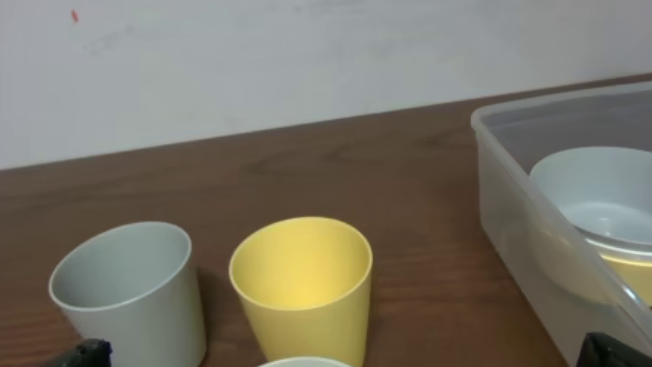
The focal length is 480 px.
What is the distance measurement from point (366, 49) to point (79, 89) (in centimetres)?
32.9

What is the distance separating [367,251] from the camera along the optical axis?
10.05 inches

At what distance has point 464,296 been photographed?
1.091 feet

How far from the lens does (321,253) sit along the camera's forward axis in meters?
0.293

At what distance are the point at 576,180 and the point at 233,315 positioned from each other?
0.275m

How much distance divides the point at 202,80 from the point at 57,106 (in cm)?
16.9

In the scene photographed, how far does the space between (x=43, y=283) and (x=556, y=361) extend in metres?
0.387

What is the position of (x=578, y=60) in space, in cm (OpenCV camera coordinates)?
(31.3, -15.3, 59.1)

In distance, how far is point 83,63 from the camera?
535 millimetres

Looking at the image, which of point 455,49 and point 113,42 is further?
point 455,49

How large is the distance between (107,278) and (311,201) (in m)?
0.203

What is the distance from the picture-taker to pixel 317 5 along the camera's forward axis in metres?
0.528

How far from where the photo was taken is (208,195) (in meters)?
0.485

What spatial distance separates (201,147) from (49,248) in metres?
0.203

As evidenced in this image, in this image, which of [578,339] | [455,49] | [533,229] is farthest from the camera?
[455,49]

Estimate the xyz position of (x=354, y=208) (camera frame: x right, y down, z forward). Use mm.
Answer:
(26, 23, 437)

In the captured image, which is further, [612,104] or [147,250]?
[612,104]

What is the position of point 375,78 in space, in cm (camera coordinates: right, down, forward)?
(5.9, -12.6, 57.7)

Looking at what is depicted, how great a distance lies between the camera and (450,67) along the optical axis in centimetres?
58.0

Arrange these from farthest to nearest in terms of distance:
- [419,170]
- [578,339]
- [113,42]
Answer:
[113,42], [419,170], [578,339]

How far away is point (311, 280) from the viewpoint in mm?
304

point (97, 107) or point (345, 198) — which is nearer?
point (345, 198)

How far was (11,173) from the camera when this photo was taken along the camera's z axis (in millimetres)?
578
